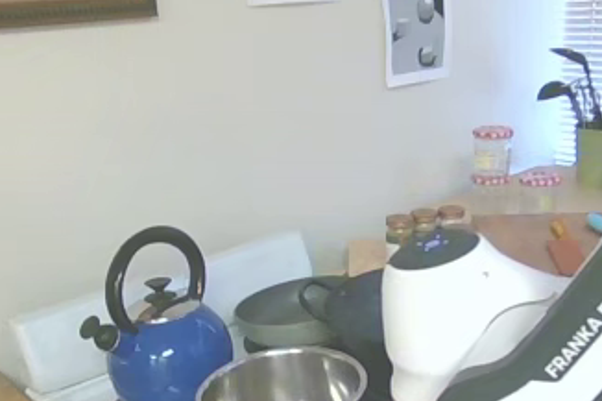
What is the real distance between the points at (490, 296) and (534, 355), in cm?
11.1
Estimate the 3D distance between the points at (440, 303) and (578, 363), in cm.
13.4
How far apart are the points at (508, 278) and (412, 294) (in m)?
0.068
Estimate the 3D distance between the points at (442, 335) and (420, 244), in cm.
7.0
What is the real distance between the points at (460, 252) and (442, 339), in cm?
6.4
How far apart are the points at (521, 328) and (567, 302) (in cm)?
8.8
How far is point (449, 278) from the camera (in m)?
0.505
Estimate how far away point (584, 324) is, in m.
0.385
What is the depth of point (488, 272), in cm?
50.7
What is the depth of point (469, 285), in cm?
50.9
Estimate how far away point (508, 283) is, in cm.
50.5
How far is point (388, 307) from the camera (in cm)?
54.2
